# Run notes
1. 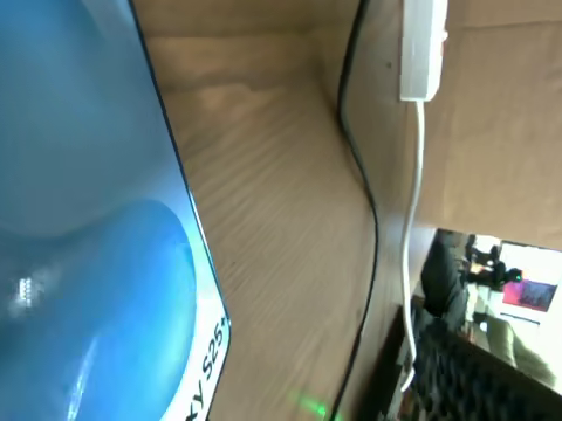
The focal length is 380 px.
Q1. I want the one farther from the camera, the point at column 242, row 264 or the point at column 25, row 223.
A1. The point at column 242, row 264

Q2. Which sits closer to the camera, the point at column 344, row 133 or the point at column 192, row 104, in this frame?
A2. The point at column 192, row 104

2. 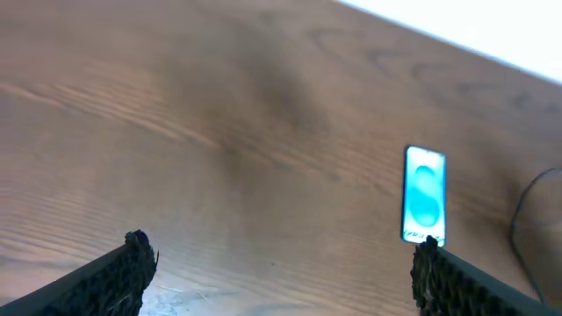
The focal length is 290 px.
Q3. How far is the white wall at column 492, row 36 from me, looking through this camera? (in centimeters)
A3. 55.3 centimeters

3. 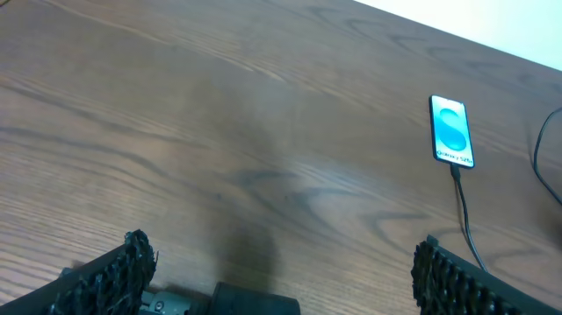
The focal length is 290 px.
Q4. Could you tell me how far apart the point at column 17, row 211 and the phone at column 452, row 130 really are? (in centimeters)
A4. 69.0 centimeters

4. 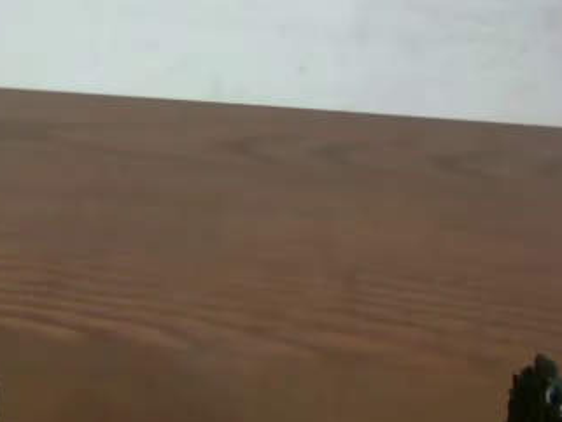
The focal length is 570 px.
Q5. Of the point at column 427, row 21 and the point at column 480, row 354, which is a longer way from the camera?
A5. The point at column 427, row 21

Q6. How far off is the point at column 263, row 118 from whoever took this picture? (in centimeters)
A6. 59.1 centimeters

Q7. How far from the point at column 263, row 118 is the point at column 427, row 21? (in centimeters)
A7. 19.1 centimeters

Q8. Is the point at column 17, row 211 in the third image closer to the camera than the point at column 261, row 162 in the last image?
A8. Yes

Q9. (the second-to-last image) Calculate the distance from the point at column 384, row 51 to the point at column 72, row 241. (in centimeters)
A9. 66.0 centimeters

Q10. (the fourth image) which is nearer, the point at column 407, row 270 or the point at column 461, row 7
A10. The point at column 407, row 270

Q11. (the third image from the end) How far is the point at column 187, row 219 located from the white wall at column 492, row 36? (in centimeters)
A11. 64.8 centimeters

